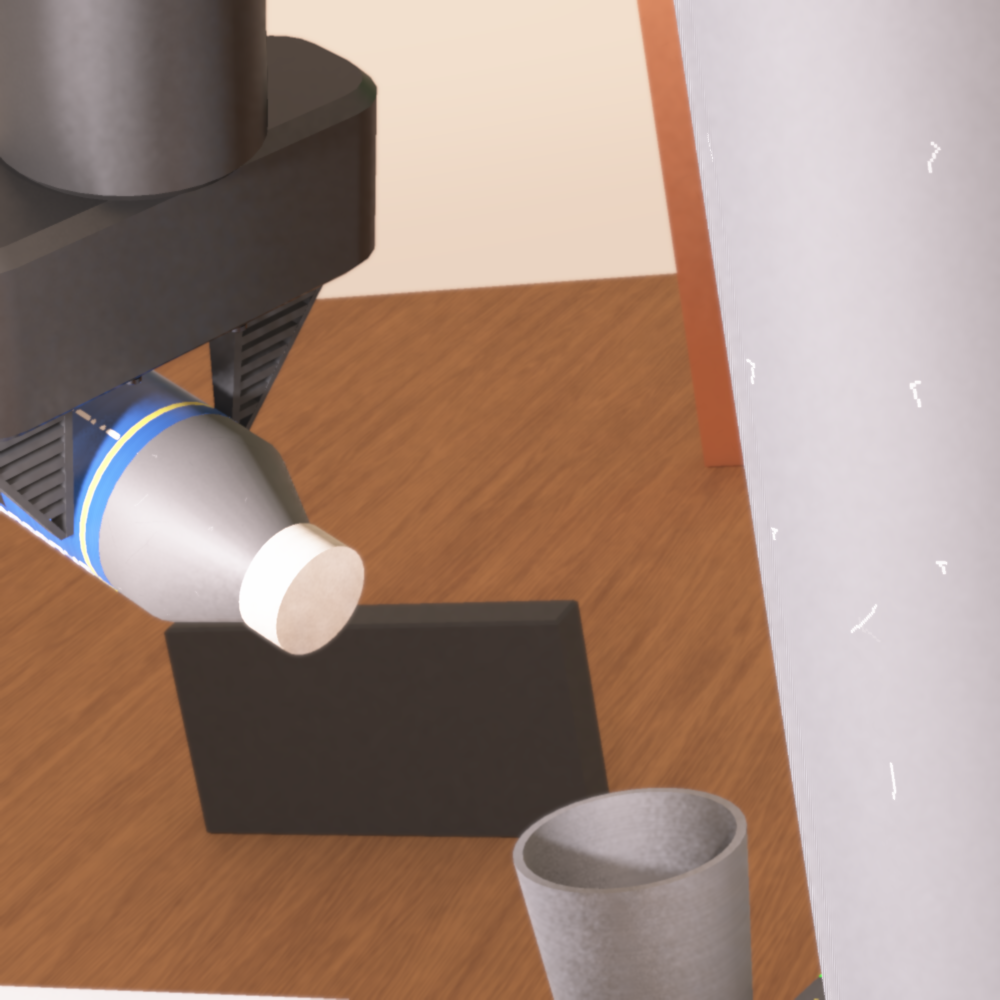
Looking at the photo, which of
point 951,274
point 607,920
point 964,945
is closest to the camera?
point 951,274

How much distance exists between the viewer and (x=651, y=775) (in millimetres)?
3093

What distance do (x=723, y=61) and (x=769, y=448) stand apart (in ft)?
0.127

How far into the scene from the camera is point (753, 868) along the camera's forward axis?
9.267 feet

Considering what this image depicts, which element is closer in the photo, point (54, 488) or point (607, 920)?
point (54, 488)

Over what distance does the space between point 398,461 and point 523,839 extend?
11.895 ft

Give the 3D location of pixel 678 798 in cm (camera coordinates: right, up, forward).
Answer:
(5.7, -9.5, 86.0)

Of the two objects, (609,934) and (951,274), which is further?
(609,934)

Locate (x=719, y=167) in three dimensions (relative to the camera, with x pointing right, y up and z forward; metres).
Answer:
(0.021, 0.032, 0.260)

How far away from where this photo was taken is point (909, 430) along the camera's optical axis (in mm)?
250

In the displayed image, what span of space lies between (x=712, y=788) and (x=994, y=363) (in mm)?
2816

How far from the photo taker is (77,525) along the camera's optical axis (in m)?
0.683

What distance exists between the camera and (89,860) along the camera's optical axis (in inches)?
122.94

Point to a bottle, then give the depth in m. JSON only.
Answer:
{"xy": [199, 519], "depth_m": 0.666}

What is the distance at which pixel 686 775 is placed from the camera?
3077 mm

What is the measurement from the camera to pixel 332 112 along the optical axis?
2.161 feet

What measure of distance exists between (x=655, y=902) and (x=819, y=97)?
0.579m

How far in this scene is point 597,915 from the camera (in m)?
0.804
